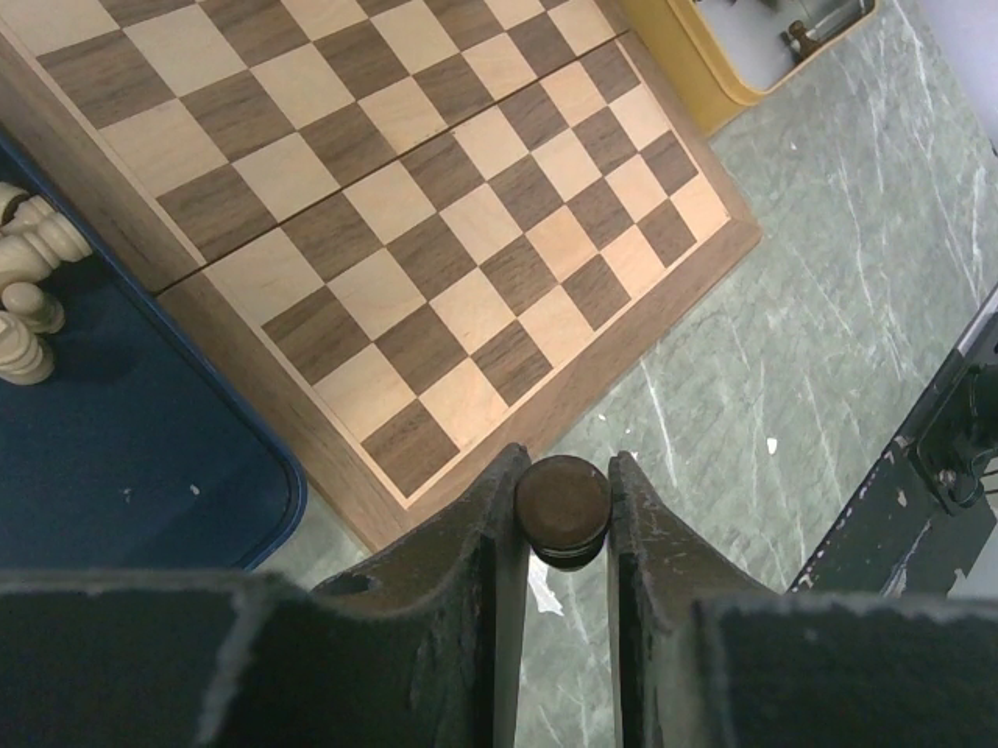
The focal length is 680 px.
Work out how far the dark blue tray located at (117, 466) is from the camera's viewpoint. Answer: Roughly 24.8 cm
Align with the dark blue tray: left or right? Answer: Left
